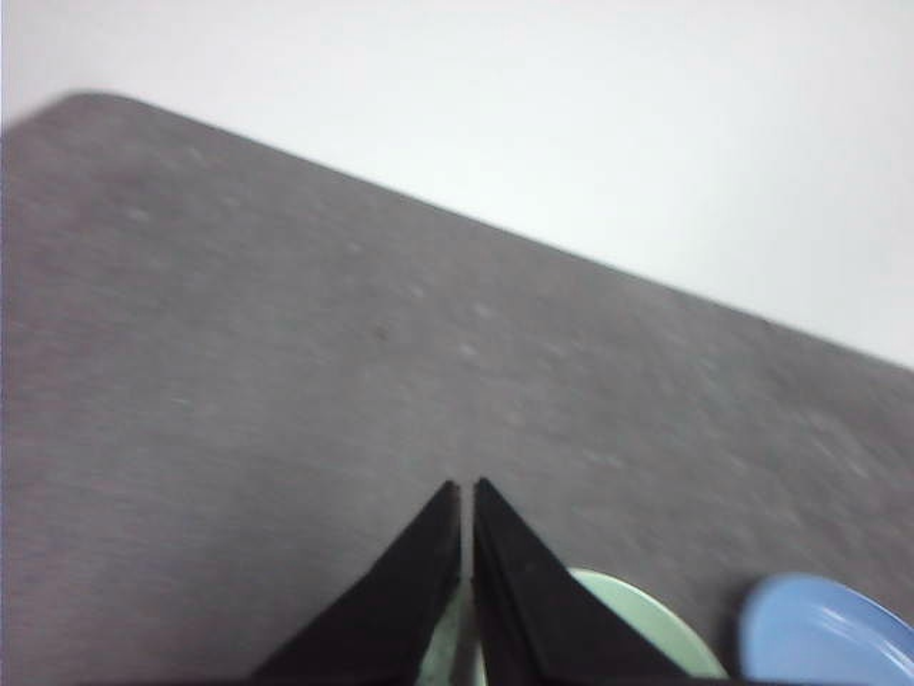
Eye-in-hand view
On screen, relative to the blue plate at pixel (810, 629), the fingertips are higher.
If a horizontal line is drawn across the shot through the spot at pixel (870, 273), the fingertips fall below it.
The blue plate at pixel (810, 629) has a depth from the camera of 44 cm.
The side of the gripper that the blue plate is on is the right.
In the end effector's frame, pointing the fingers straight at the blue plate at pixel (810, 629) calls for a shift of 23 cm to the right and 27 cm down.
